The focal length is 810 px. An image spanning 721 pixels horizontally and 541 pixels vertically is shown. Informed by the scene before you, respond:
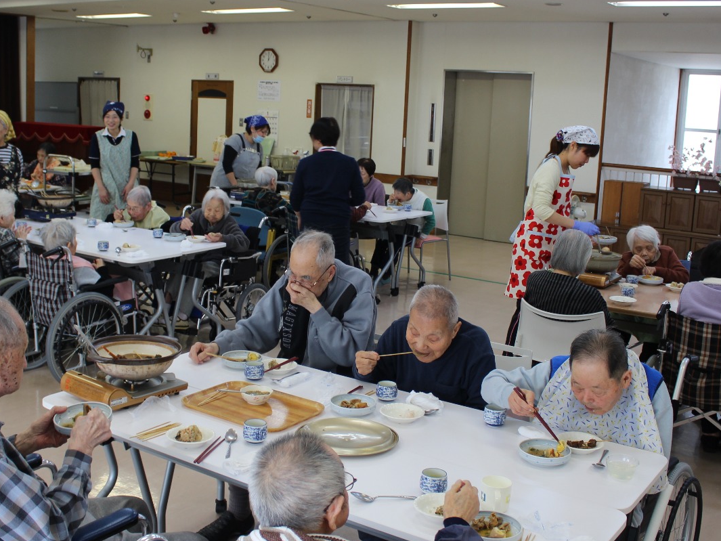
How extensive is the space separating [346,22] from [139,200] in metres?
6.14

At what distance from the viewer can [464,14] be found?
9637mm

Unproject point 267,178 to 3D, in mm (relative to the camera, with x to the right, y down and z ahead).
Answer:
(-866, -859, 7521)

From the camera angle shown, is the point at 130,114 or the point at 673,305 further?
the point at 130,114

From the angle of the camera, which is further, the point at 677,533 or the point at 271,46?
the point at 271,46

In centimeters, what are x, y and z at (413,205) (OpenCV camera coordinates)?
(52, -64, 799)

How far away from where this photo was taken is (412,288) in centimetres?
797

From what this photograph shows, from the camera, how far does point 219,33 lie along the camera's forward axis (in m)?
12.5

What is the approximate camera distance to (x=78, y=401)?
8.88 feet

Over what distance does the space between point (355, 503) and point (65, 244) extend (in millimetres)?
3149

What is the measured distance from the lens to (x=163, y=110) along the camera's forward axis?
13299 mm

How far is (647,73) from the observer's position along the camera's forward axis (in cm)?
1107

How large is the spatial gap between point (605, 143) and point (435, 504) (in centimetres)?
857

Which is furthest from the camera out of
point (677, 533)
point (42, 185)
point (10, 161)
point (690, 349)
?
point (42, 185)

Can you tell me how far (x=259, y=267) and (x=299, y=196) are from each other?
1746 millimetres

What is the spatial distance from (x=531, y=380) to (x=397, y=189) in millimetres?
5301

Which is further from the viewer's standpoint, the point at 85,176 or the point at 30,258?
the point at 85,176

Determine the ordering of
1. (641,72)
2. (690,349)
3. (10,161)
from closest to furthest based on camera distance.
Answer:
(690,349) → (10,161) → (641,72)

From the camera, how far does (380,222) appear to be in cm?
717

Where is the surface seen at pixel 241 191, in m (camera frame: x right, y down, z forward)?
(-1.15, -0.76, 7.80)

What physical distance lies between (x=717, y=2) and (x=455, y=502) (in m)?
6.94

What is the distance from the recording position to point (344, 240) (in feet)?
20.0

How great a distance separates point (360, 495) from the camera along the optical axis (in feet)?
7.04
